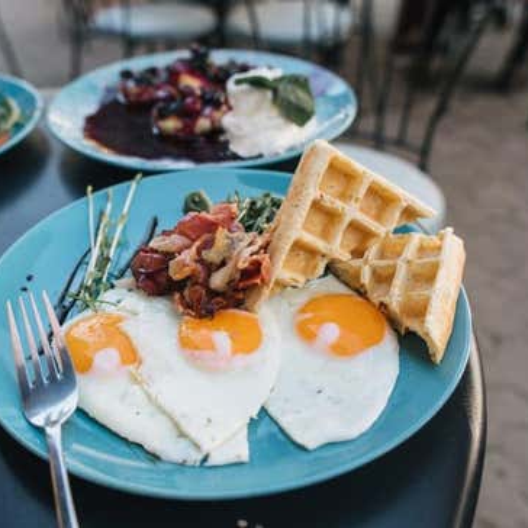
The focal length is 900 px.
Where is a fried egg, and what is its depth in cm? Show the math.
Pixel: (125, 392)
Edge pixels: (70, 321), (208, 464)
Span in pixels = √((208 - 70)² + (464 - 321)²) = 199 px
Real span ≈ 9.9 cm
Depth = focal length × real span / span in pixels = 900 × 9.9 / 199 = 44.8 cm
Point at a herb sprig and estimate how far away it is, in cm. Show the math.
Pixel: (102, 247)
Edge pixels: (86, 308), (137, 174)
Span in pixels = √((137 - 86)² + (308 - 174)²) = 143 px
Real span ≈ 8.6 cm
Depth = focal length × real span / span in pixels = 900 × 8.6 / 143 = 54.1 cm
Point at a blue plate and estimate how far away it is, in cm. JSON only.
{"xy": [264, 434], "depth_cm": 43.1}
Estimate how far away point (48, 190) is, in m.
0.670
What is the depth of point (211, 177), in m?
0.608
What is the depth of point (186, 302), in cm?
49.2
